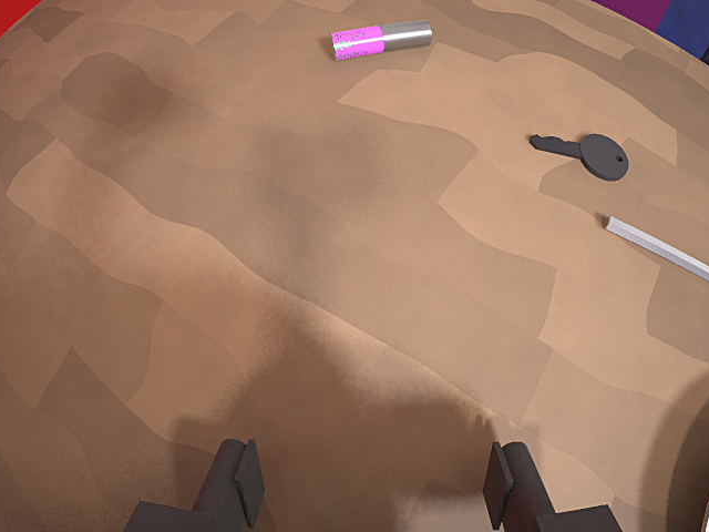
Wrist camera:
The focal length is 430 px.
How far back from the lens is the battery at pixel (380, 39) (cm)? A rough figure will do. 19 centimeters.
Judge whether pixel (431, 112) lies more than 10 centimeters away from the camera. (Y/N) Y.
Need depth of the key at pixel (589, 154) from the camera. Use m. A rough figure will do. 0.17 meters.
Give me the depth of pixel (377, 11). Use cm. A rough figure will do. 22 centimeters.
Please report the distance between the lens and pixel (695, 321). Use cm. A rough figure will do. 14 centimeters.
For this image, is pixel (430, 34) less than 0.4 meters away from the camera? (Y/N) Y.
